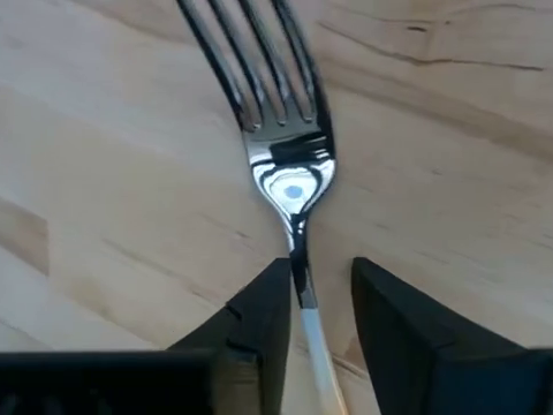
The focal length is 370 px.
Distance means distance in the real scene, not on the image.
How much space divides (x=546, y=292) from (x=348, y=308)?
5.0 centimetres

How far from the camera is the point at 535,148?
7.6cm

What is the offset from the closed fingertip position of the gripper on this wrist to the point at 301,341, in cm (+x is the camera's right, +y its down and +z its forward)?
(-0.7, 2.5, 1.2)

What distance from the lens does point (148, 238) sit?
0.125m

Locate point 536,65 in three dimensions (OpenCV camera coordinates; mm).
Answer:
(50, -28, 70)

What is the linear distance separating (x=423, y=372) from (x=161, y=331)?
4.31 inches

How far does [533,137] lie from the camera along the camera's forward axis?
0.075 m

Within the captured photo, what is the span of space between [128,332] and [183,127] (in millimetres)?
95

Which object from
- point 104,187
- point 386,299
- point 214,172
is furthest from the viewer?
point 104,187

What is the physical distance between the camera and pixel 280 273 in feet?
0.299

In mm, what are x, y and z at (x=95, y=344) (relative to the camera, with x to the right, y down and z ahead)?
(-79, 59, 165)

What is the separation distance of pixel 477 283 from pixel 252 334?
0.064 m

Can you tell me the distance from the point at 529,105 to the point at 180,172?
0.088m

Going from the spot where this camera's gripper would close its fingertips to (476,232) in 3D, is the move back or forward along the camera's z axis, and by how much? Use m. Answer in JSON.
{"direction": "back", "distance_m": 0.022}

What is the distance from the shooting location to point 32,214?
5.65 inches

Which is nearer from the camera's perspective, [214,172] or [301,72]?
[301,72]

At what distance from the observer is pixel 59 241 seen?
14.4 centimetres

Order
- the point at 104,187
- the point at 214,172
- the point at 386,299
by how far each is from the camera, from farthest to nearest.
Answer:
the point at 104,187 → the point at 214,172 → the point at 386,299

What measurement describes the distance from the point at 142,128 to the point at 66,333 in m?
0.114

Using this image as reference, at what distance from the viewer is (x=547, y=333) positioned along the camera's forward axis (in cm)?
9.3

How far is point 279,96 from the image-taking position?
0.289 ft

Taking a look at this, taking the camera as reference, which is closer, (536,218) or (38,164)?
(536,218)

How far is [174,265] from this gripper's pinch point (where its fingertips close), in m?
0.052

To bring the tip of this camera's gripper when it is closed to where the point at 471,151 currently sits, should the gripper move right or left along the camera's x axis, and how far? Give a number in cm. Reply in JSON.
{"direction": "right", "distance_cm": 2.8}

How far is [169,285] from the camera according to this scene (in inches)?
5.19

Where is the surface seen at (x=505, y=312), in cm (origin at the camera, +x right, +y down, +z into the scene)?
(6.0, 2.7, 9.4)

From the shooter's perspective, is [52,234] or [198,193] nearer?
[198,193]
